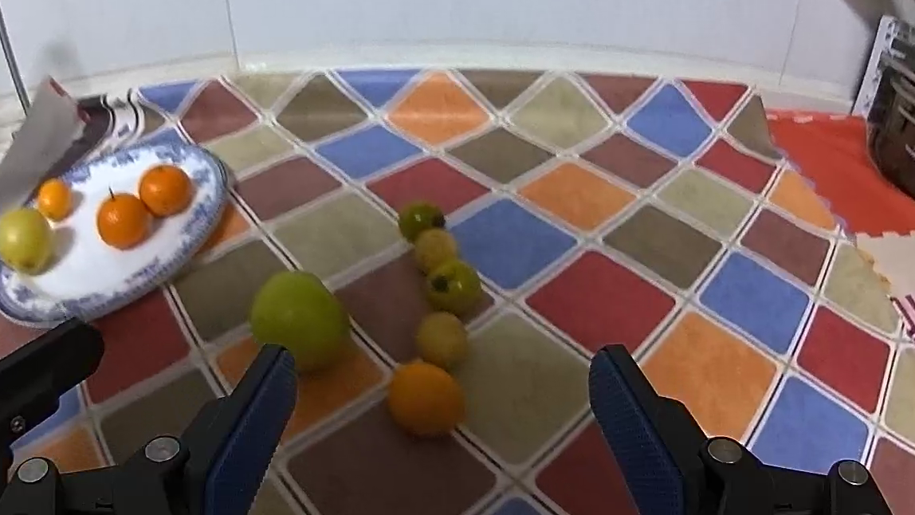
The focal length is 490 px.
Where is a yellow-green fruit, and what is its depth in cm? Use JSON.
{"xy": [296, 312], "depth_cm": 21.1}
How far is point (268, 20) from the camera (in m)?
0.417
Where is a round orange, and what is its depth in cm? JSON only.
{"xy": [163, 186], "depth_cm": 31.1}
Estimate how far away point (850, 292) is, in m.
0.257
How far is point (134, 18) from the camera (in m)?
0.401
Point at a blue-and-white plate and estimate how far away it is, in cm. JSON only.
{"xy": [92, 280], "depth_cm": 26.8}
